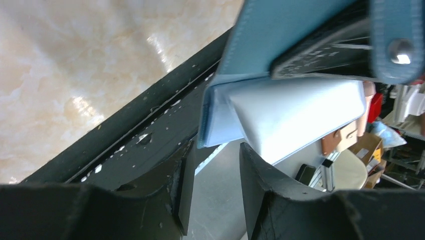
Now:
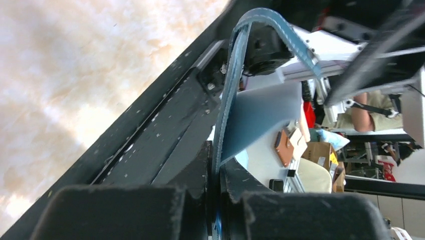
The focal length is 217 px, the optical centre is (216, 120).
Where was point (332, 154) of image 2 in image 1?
[378, 150]
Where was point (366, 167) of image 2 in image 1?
[411, 174]
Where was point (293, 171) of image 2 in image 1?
[330, 162]
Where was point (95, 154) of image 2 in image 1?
[144, 100]
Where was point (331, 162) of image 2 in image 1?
[372, 157]
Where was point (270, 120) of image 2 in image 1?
moved
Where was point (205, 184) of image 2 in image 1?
on the gripper
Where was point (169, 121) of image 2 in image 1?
hidden
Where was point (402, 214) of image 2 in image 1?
out of view
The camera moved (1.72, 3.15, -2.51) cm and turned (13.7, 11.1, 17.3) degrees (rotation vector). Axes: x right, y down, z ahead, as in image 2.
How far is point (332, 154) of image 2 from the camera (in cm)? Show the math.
Same point in image 1: (378, 150)
Lens distortion: small
With the camera's turn undone = (378, 150) rotated by (-13.7, -11.1, -17.3) degrees = (333, 157)
Shift in y = 157 − 154 = 3 px, too small to triangulate
Depth ≈ 304.6 cm
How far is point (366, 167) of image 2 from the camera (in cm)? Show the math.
Same point in image 1: (411, 174)
Lens distortion: small
With the camera's turn undone = (411, 174) rotated by (-13.7, -11.1, -17.3) degrees = (367, 169)
Shift in y = 169 − 167 = 2 px, too small to triangulate
Depth ≈ 468.6 cm
